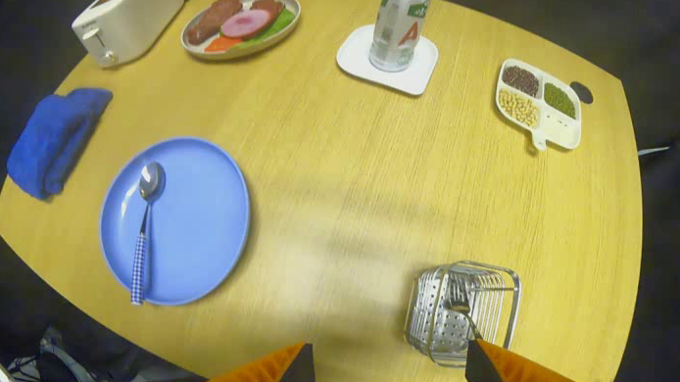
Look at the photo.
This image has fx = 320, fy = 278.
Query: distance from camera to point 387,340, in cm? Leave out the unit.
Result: 30.6
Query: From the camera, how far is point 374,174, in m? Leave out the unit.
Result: 0.380
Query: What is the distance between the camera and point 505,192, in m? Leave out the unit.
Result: 0.370
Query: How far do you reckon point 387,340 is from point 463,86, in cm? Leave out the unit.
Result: 41.1
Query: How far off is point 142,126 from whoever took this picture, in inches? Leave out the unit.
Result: 16.3
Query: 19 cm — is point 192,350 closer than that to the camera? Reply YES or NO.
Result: NO
